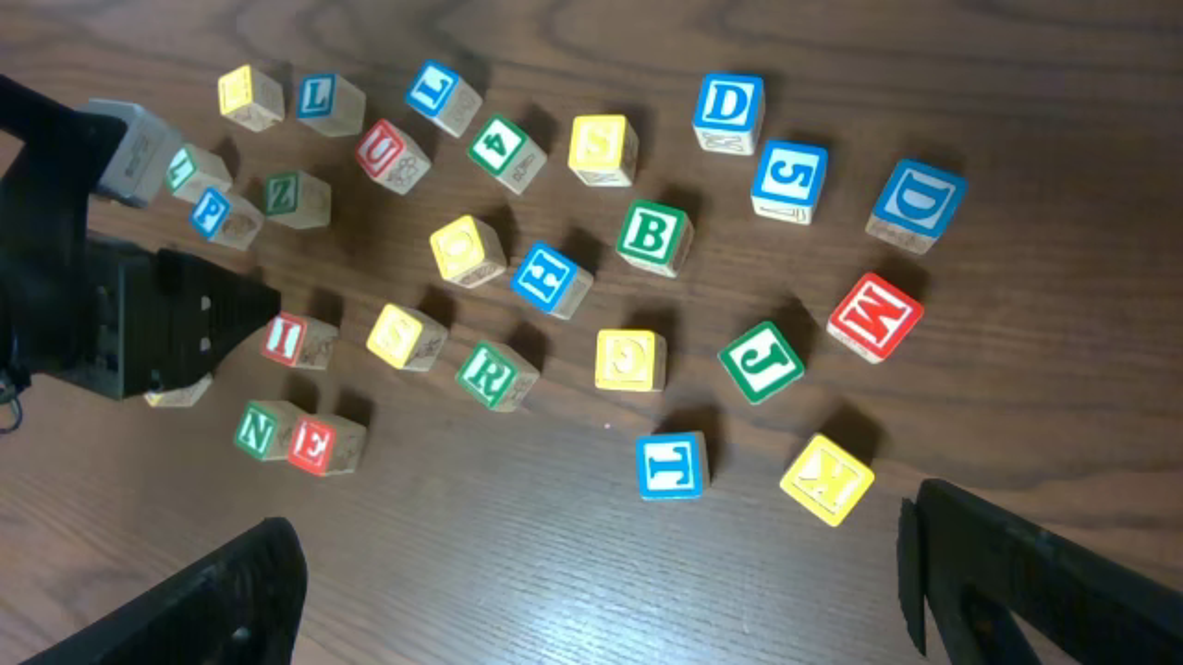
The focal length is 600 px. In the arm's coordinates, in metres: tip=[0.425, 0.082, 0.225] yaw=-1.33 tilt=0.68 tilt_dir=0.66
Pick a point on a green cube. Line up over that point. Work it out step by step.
Green cube: pixel (655, 239)
Spot straight below the gripper: (726, 476)
Error right in the image: about -0.027 m
Error up in the image: about 0.120 m
Image right, in the arm's axes = (cos(yaw), sin(yaw)) = (cos(-1.33), sin(-1.33)) = (0.238, -0.971)
Image up, in the arm's axes = (-sin(yaw), cos(yaw)) = (0.971, 0.238)
Move = error right * image right + error up * image up = -0.027 * (0.238, -0.971) + 0.120 * (0.971, 0.238) = (0.110, 0.055) m
New position = tip + move = (0.425, 0.082) + (0.110, 0.055) = (0.535, 0.137) m
Distance to move = sqrt(0.110^2 + 0.055^2) = 0.123 m
Already lined up (within 0.02 m)? 0.123 >= 0.02, so no
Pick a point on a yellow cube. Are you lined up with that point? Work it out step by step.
Yellow cube: pixel (827, 479)
Spot straight below the gripper: (726, 476)
Error right in the image: about 0.048 m
Error up in the image: about 0.001 m
Image right, in the arm's axes = (cos(yaw), sin(yaw)) = (cos(-1.33), sin(-1.33)) = (0.238, -0.971)
Image up, in the arm's axes = (-sin(yaw), cos(yaw)) = (0.971, 0.238)
Move = error right * image right + error up * image up = 0.048 * (0.238, -0.971) + 0.001 * (0.971, 0.238) = (0.012, -0.046) m
New position = tip + move = (0.425, 0.082) + (0.012, -0.046) = (0.437, 0.036) m
Distance to move = sqrt(0.012^2 + (-0.046)^2) = 0.048 m
Lined up (within 0.02 m)? 0.048 >= 0.02, so no
